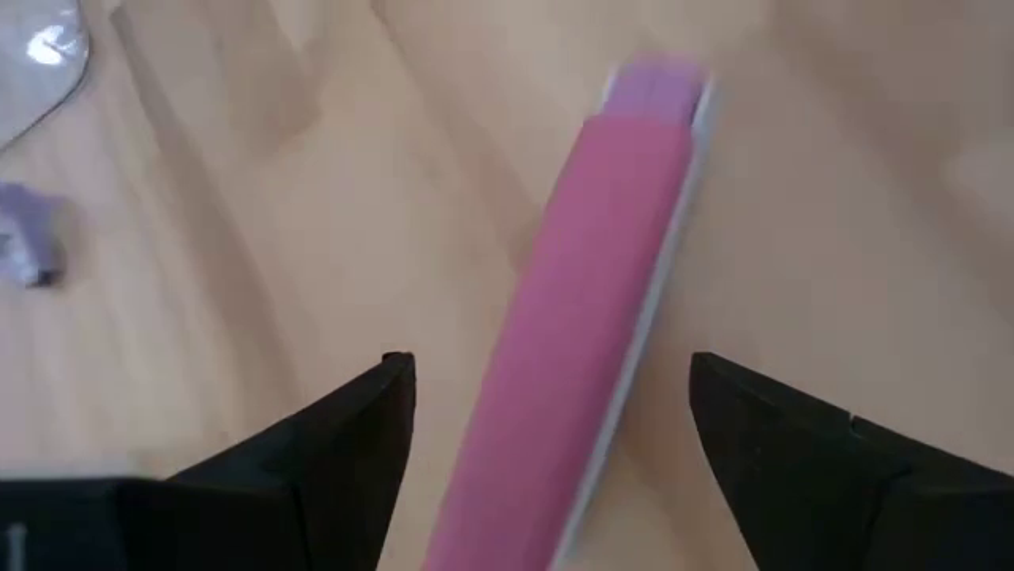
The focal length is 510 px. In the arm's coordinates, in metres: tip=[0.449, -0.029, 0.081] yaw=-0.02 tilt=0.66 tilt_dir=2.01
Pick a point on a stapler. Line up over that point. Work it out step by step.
Stapler: pixel (587, 318)
Spot straight below the gripper: (575, 383)
Gap right in the picture ≈ 0.003 m
Gap up in the picture ≈ 0.016 m
Picture right, in the arm's axes = (cos(yaw), sin(yaw)) = (cos(-0.02), sin(-0.02)) = (1.000, -0.020)
Picture up, in the arm's axes = (-sin(yaw), cos(yaw)) = (0.020, 1.000)
Move = gap right · picture right + gap up · picture up = 0.003 · (1.000, -0.020) + 0.016 · (0.020, 1.000) = (0.003, 0.016) m
Goal = tip + move = (0.449, -0.029) + (0.003, 0.016) = (0.452, -0.013) m
Length of the move = √(0.003² + 0.016²) = 0.016 m
Already lined up (within 0.02 m)? 0.016 < 0.02, so yes
